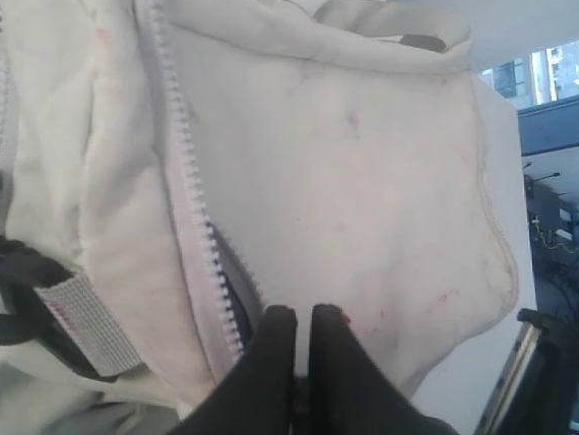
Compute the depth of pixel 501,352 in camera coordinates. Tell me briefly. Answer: Approximately 712 mm.
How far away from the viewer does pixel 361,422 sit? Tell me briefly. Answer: It's about 71 mm away.
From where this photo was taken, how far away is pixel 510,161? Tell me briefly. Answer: Roughly 890 mm.
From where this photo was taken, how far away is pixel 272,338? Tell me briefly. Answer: Somewhere near 96 mm.
